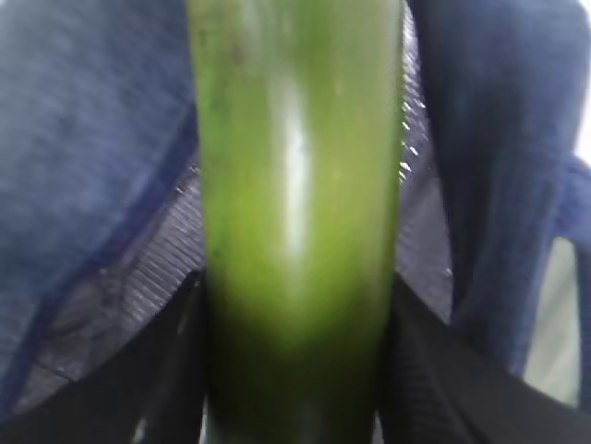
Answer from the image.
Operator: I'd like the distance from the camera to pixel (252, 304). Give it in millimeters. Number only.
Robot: 85
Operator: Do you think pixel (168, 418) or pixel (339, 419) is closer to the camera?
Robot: pixel (168, 418)
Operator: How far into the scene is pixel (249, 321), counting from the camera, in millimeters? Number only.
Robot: 86
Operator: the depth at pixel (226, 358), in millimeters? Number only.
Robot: 92
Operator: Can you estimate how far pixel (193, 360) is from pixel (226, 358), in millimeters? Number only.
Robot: 10
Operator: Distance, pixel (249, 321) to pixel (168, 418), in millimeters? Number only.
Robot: 24
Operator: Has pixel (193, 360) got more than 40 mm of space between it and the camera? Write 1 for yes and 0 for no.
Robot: 1
